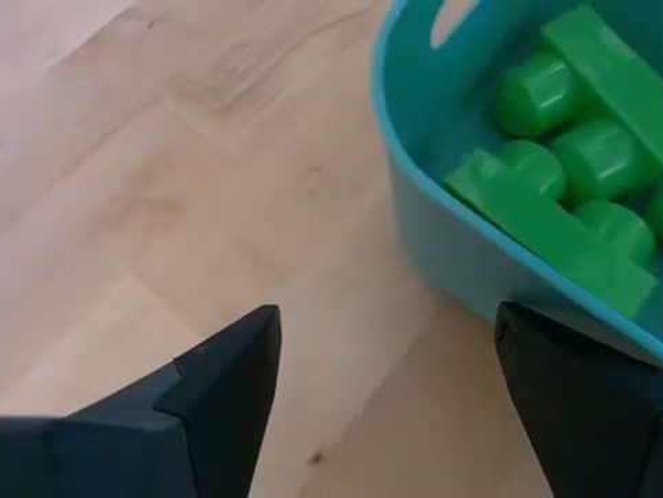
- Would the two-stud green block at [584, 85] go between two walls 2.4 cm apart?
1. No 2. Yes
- 1
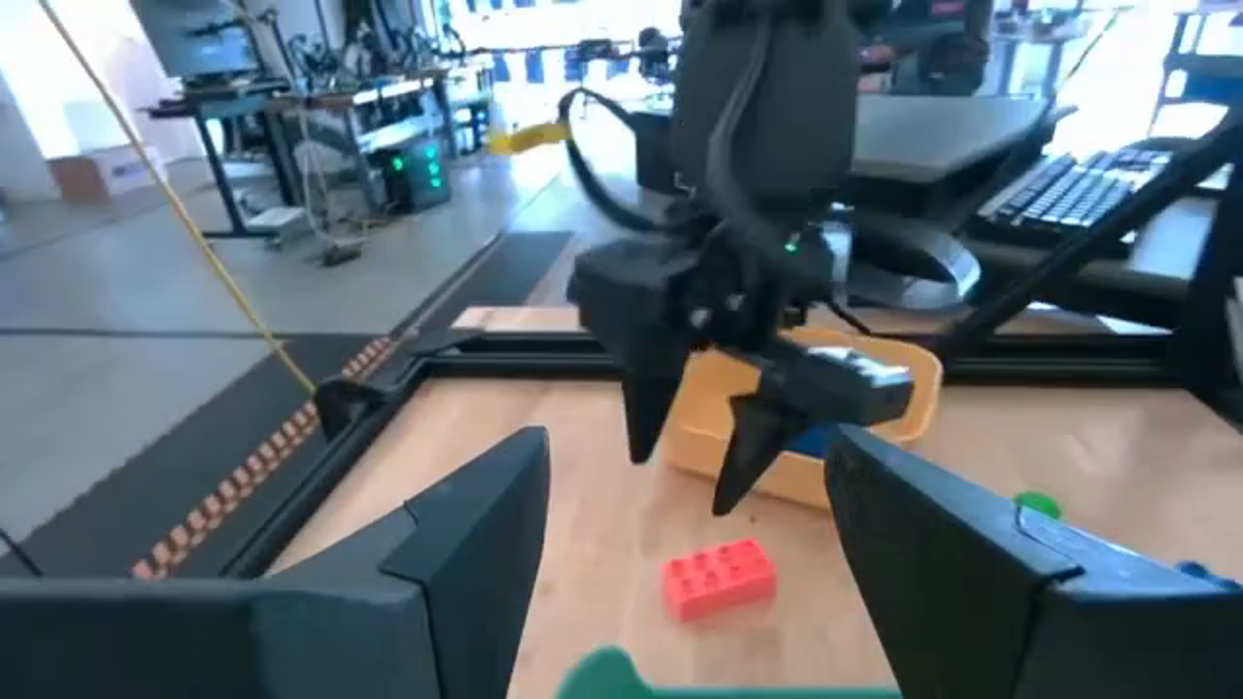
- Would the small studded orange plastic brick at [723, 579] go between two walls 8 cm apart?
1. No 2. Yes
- 2
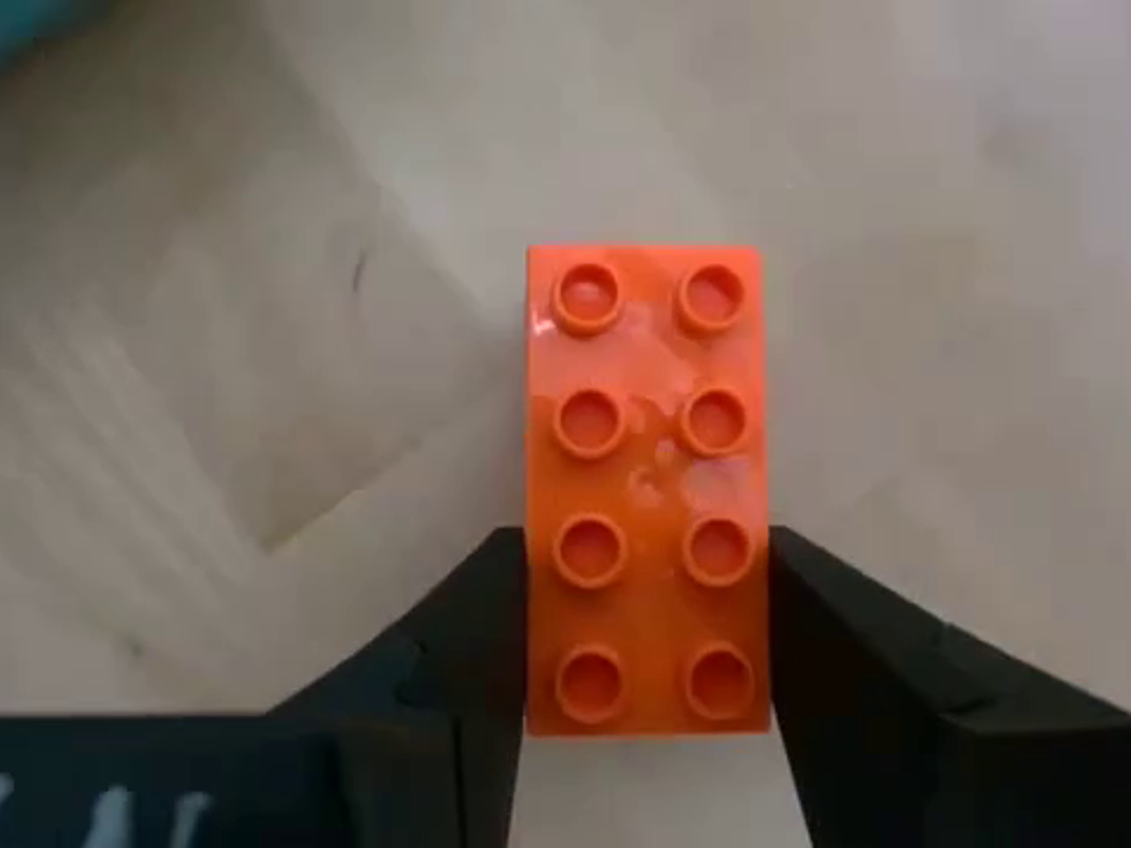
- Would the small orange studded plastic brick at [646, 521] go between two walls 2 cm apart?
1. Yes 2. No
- 2
